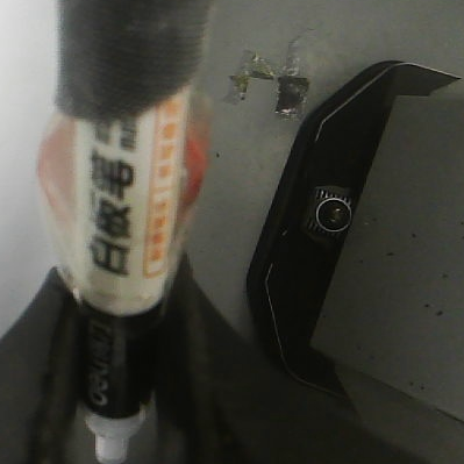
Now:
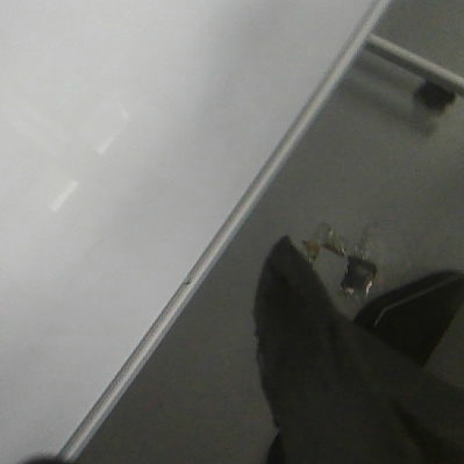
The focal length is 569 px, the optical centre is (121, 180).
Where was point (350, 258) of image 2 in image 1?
[280, 79]
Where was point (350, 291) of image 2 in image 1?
[287, 112]
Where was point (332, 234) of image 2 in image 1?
[257, 60]
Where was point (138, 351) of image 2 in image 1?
hidden
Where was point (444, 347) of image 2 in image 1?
[387, 148]
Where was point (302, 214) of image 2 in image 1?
[223, 48]
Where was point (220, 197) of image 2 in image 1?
hidden
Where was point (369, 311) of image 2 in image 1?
[309, 128]
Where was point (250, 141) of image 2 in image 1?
hidden
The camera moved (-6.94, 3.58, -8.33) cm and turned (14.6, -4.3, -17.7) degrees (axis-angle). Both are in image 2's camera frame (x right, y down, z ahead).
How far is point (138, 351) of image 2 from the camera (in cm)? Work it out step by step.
Same point in image 1: hidden, so can't triangulate
Depth ≈ 42.7 cm
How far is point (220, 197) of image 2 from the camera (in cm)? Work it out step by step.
Same point in image 1: hidden, so can't triangulate
Depth ≈ 43.3 cm
